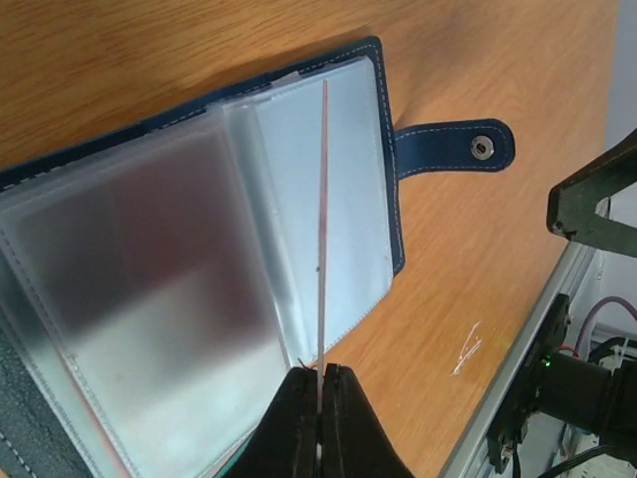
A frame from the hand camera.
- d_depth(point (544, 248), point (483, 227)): 127 mm
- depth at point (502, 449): 403 mm
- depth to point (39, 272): 90 mm
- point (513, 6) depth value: 257 mm
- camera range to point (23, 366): 95 mm
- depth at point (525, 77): 296 mm
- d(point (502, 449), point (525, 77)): 315 mm
